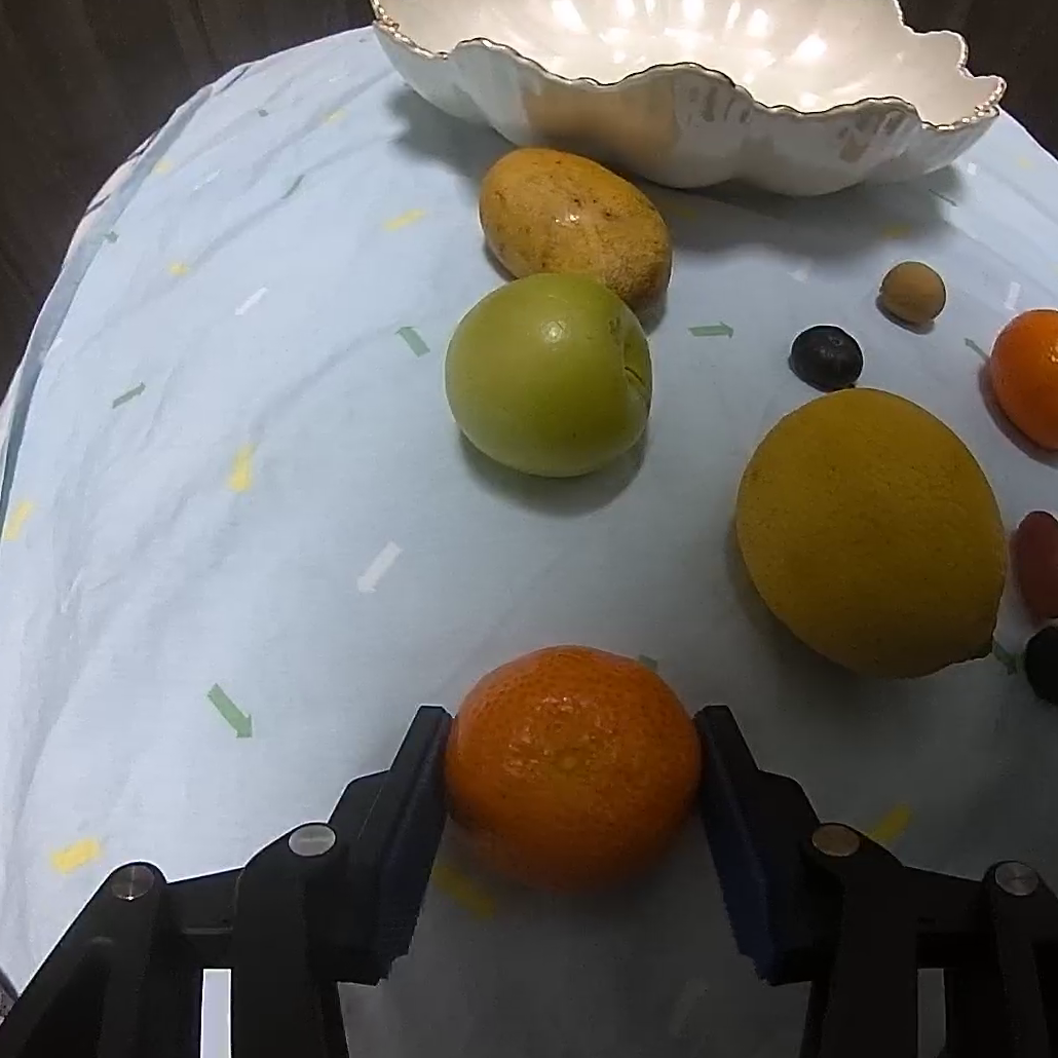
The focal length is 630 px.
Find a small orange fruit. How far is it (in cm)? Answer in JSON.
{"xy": [570, 764], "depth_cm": 9.3}
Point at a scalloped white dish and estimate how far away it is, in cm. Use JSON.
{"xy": [684, 65], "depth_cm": 12.7}
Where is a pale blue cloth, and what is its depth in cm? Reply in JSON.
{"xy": [228, 482], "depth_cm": 15.0}
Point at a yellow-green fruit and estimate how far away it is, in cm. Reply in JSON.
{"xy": [873, 542], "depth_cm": 9.9}
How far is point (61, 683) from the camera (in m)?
0.125
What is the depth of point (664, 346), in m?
0.173
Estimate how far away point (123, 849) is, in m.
0.109
